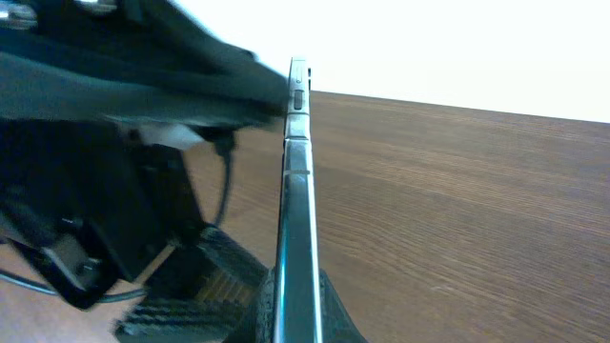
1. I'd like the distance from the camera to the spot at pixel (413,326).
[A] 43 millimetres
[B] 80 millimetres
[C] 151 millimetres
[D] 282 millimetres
[D] 282 millimetres
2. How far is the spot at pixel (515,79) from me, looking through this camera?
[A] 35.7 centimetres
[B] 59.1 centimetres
[A] 35.7 centimetres
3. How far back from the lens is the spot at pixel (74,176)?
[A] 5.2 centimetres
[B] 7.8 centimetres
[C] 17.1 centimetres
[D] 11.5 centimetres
[D] 11.5 centimetres
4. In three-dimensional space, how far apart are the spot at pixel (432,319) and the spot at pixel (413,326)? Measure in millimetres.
18 millimetres
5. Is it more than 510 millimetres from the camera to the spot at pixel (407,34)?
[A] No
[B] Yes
[A] No
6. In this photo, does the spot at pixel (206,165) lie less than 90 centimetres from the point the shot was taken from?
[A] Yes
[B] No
[A] Yes
